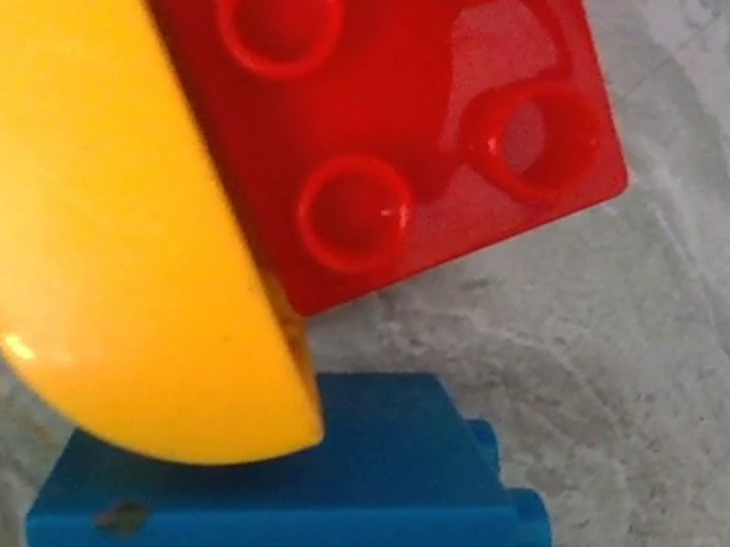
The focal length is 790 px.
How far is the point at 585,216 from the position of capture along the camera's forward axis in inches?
3.53

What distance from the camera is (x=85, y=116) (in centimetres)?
5.1

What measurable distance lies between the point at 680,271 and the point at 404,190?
0.045 meters

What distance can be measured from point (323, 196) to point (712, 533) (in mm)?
73

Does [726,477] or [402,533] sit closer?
[402,533]

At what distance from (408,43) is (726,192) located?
0.155 feet

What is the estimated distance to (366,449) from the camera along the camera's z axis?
0.071 metres

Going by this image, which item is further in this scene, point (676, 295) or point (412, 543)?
point (676, 295)

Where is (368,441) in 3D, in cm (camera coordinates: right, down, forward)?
(0.0, 1.6, 7.2)

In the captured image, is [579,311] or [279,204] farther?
[579,311]

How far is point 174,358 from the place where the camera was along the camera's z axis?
0.181 ft

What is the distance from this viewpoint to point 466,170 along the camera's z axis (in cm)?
6.7

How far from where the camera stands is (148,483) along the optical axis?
0.062m

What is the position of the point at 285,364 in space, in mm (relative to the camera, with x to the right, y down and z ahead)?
(-6, 7, 56)

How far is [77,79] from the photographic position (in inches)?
1.99

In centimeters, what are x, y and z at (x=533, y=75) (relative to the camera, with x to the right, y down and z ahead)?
(1.4, -1.6, 6.6)

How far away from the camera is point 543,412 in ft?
0.310

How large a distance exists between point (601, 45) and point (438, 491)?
0.167ft

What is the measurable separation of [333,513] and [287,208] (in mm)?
24

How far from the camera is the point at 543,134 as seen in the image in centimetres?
6.6

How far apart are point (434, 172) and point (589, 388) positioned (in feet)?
0.136
